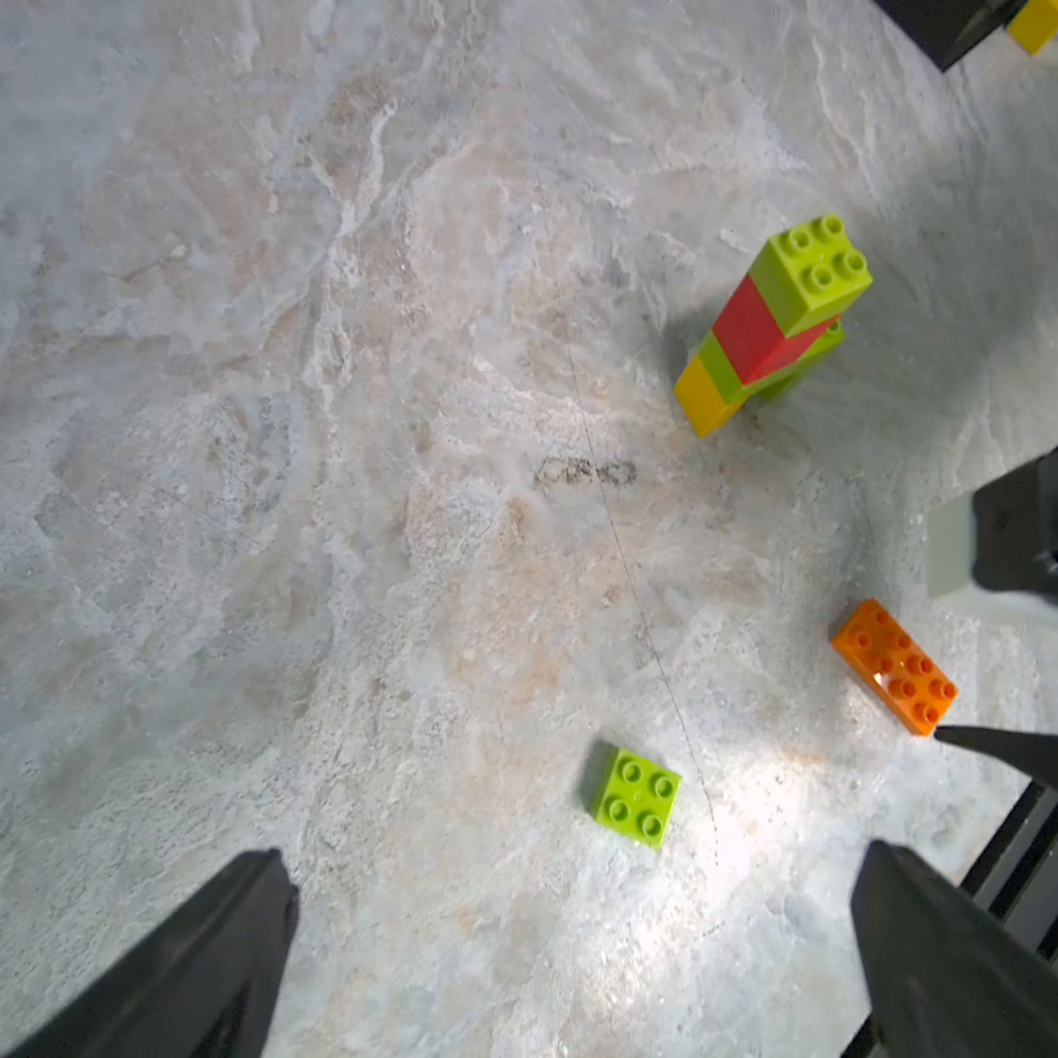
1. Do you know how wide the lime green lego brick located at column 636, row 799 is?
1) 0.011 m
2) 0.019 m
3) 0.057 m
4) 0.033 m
4
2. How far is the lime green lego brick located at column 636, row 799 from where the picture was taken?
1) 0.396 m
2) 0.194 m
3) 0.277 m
3
